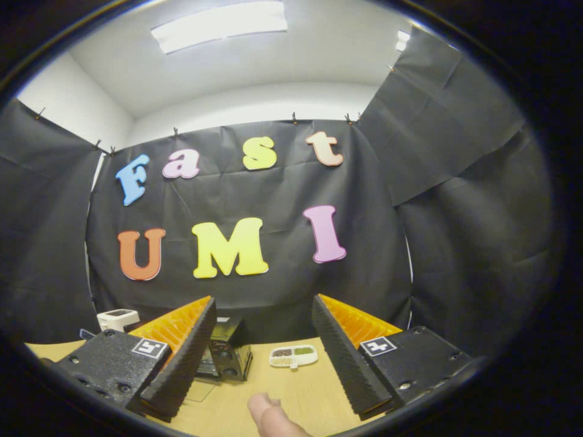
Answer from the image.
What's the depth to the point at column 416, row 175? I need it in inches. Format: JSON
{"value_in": 31}
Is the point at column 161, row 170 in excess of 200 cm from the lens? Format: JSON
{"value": false}
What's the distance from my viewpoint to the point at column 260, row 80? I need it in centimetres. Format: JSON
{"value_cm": 172}
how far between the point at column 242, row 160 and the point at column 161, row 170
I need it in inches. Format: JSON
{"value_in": 20}
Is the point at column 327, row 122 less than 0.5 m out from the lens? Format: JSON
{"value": false}
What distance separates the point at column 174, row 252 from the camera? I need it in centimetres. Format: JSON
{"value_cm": 82}
